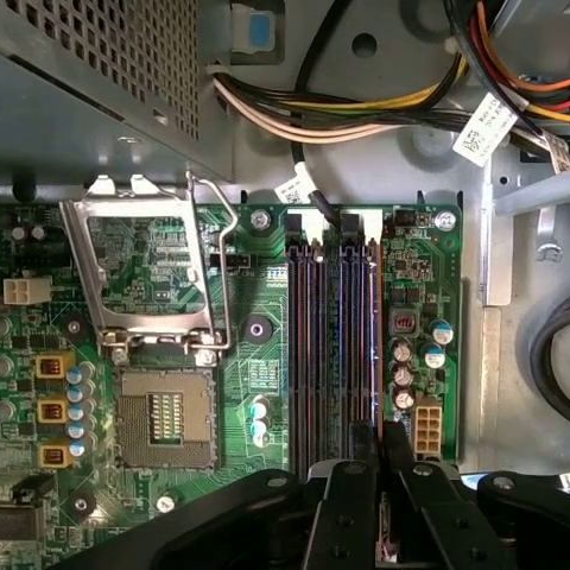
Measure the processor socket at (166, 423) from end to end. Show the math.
True span ~ 4.0 cm
Edge pixels: (166, 371), (166, 466)
Span in the image = 466 - 371 = 95 px
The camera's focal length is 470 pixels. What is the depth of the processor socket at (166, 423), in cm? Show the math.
Depth = focal length * true span / span in the image = 470 * 4.0 / 95 = 19.8 cm
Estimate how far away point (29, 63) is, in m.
0.07
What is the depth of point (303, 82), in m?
0.19
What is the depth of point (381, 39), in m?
0.19
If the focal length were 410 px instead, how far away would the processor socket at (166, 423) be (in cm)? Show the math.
Depth = focal length * true span / span in the image = 410 * 4.0 / 95 = 17.3 cm
